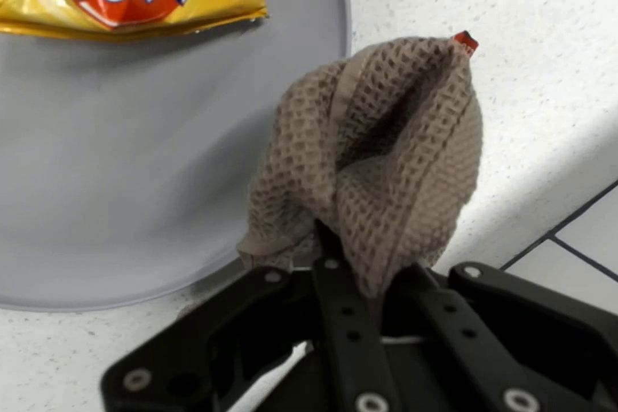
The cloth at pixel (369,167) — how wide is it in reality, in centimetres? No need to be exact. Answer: About 6 centimetres across.
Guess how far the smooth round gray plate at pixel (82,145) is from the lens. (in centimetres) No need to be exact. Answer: About 21 centimetres from the camera.
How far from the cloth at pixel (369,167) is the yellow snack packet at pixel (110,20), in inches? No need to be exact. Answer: My estimate is 4 inches.
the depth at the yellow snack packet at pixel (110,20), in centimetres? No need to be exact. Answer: Close to 15 centimetres.
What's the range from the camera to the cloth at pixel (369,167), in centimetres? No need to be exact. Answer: The cloth at pixel (369,167) sits about 14 centimetres away.
